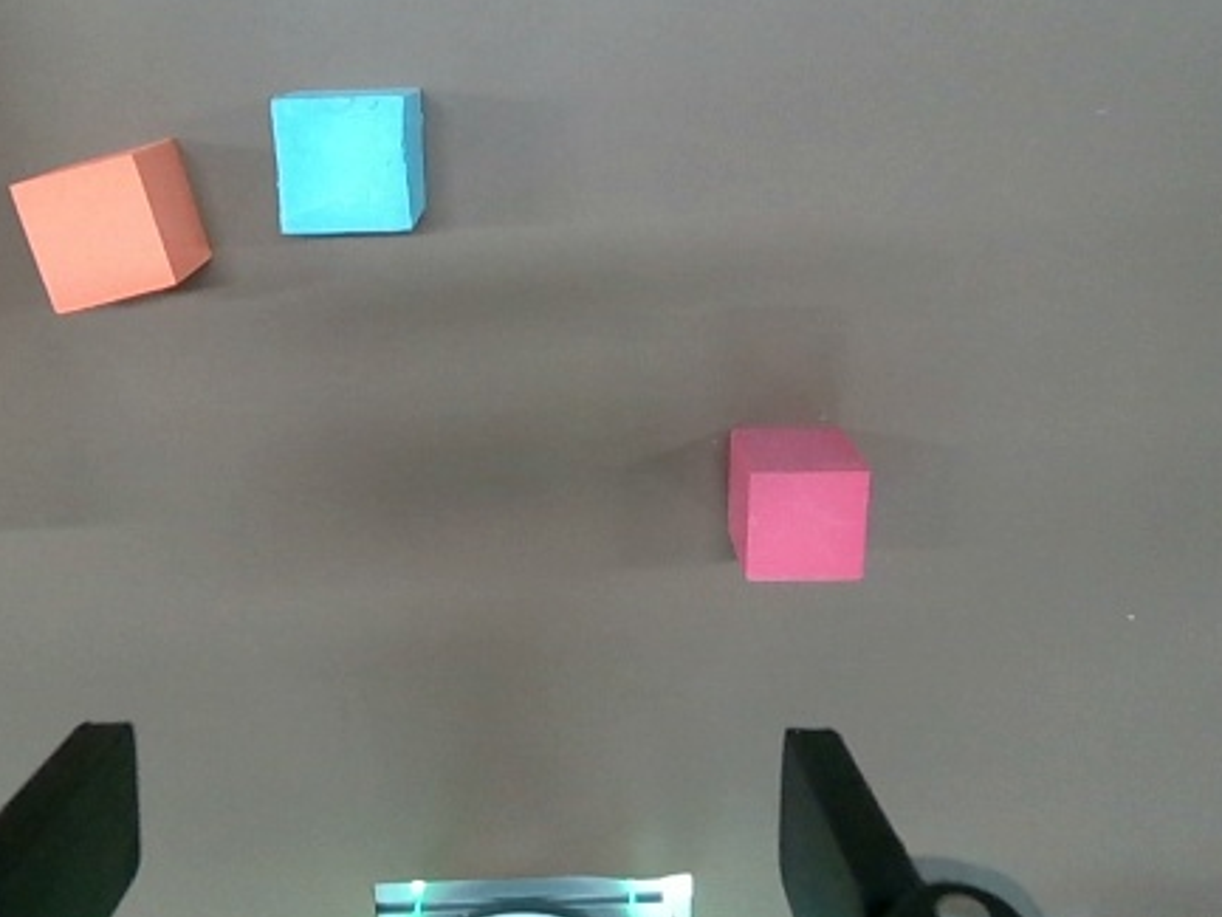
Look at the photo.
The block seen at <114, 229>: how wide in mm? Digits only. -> 78
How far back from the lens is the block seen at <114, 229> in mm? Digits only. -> 491
